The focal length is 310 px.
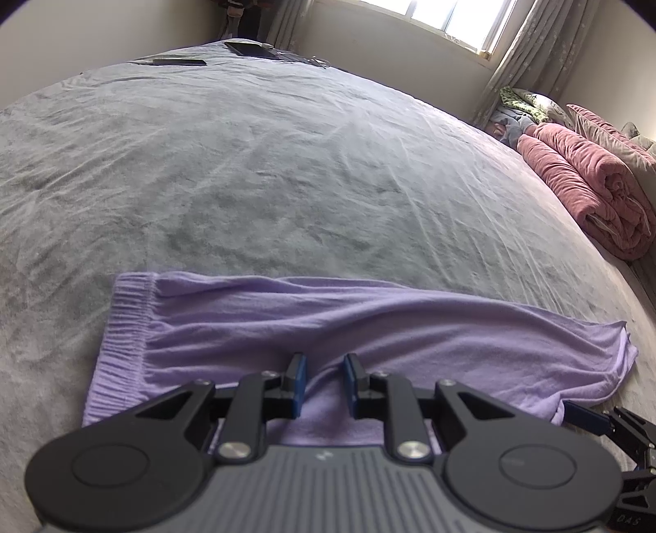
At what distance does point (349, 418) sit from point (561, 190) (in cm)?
117.9

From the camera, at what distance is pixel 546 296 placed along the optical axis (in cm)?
32.5

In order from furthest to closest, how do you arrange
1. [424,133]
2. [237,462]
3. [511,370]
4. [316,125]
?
[424,133]
[316,125]
[511,370]
[237,462]

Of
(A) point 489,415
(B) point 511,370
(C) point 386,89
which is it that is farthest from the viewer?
(C) point 386,89

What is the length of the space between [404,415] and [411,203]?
31.1 centimetres

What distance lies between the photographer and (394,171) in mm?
403

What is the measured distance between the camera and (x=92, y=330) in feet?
0.460

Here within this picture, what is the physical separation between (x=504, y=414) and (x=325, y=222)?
222mm

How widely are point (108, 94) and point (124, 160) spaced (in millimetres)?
315

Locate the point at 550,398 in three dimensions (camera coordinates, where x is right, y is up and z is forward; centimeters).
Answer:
(19.0, -9.2, 19.2)

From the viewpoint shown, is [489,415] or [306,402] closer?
[489,415]

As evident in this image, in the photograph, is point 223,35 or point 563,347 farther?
point 223,35

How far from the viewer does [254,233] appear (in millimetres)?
233

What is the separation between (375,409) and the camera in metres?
0.103

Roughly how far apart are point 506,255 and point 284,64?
103.4 centimetres

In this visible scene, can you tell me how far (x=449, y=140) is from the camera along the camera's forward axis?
0.724 m

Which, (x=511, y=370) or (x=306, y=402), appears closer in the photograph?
(x=306, y=402)

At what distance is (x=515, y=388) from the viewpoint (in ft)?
0.656

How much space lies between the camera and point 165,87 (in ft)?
1.444

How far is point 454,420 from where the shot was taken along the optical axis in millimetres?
75

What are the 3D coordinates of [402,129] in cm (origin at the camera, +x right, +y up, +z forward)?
(18.1, 36.3, 61.6)

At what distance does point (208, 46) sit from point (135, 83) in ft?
2.308

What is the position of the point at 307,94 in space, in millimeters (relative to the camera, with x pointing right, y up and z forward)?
(-36, 441, 597)
